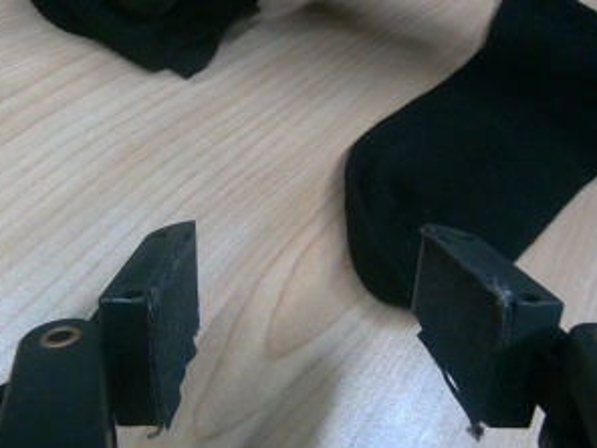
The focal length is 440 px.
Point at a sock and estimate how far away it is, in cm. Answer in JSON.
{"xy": [476, 160], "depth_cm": 17.9}
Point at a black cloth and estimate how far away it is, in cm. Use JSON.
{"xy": [168, 37], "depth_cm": 16.5}
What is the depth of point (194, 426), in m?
0.105
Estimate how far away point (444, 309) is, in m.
0.086
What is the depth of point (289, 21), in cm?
21.2
